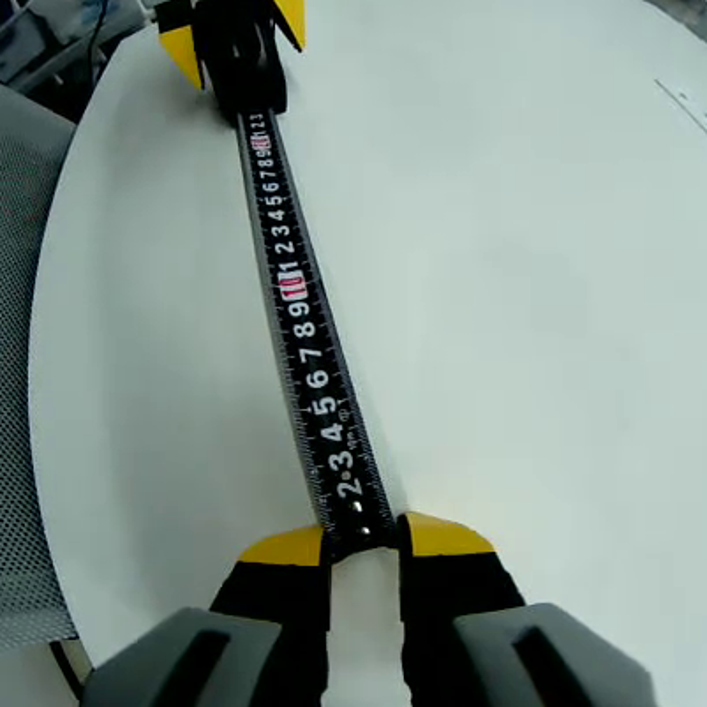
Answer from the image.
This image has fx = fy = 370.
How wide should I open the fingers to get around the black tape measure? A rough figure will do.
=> 23 millimeters
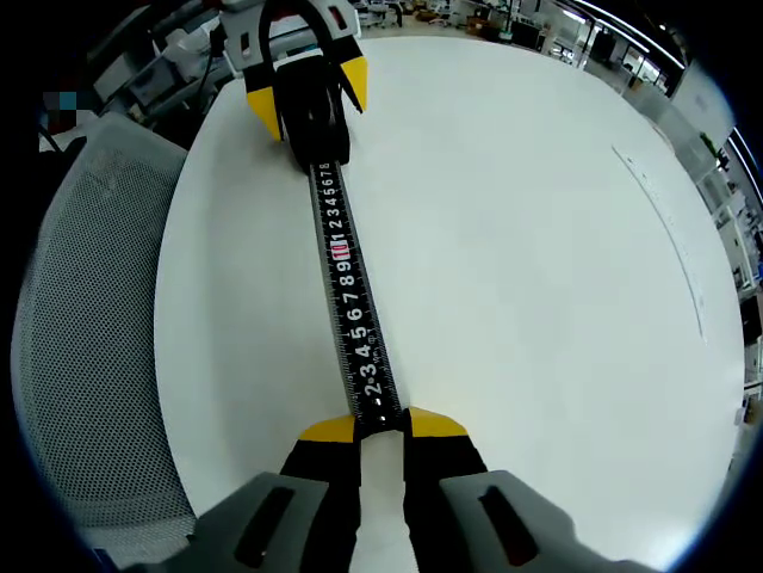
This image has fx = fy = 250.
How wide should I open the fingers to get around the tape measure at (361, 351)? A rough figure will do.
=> 23 millimeters
